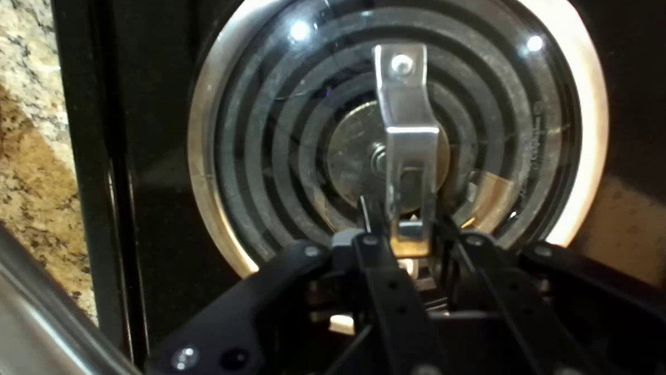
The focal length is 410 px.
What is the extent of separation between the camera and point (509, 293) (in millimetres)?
97

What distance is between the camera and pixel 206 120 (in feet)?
0.57

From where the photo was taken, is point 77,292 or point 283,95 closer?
point 283,95

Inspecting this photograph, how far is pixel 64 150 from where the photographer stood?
249mm

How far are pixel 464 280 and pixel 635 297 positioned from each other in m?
0.04

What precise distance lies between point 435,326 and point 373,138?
9.7cm

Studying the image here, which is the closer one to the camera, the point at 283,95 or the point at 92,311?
the point at 283,95

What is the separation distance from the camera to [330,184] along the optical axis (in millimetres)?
183

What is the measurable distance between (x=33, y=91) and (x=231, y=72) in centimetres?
15.2

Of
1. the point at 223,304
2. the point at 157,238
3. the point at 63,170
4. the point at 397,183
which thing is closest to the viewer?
the point at 223,304

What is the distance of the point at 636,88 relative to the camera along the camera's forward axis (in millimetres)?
181

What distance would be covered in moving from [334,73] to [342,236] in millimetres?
70

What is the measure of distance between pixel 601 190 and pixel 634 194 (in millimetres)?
16

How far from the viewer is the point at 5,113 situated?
0.24 m

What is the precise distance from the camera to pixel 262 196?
18.6 cm

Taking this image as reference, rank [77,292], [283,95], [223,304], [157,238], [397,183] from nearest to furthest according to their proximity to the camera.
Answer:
[223,304] < [397,183] < [283,95] < [157,238] < [77,292]

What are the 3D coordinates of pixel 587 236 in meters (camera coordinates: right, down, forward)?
(0.127, 0.024, 0.206)

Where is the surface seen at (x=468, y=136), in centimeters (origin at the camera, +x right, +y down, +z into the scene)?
(5.7, -2.2, 17.4)

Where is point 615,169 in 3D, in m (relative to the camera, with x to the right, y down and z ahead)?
(0.133, -0.008, 0.194)

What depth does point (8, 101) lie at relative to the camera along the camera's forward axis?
0.24 metres

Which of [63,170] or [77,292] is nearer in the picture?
[63,170]

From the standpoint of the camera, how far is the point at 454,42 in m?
0.16
